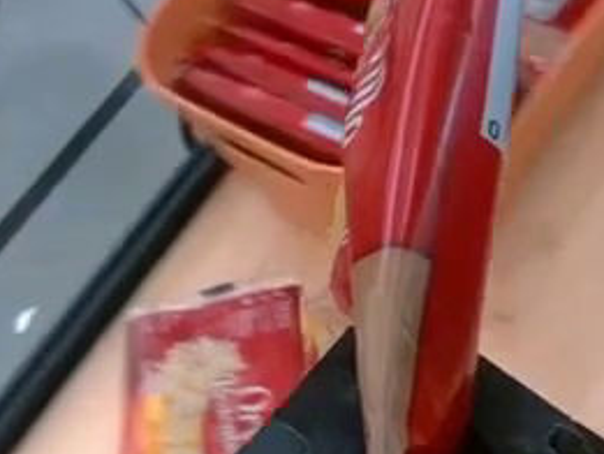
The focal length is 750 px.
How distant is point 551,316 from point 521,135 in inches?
3.50

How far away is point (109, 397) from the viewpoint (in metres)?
0.417

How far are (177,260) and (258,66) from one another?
5.43 inches

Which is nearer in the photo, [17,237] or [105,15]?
[17,237]

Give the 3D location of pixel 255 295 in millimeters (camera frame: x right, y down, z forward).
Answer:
(-24, 37, 406)

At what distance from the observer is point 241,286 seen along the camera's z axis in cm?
41.2

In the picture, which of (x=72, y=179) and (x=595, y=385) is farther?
(x=72, y=179)

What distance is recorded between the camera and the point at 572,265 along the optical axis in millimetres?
370

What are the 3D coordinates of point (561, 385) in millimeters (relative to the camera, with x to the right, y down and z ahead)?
(120, 73, 341)

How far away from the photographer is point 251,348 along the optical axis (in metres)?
0.388

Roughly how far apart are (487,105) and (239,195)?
389mm

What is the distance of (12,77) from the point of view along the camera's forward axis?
2062 millimetres

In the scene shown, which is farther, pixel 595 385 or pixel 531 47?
pixel 531 47

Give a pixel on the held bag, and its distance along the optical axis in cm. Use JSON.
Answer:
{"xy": [202, 392], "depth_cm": 38.2}

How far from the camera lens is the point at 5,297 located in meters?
1.645

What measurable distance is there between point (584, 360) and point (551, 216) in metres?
0.081

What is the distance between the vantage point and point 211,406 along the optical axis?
376 millimetres

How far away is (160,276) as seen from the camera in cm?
44.8
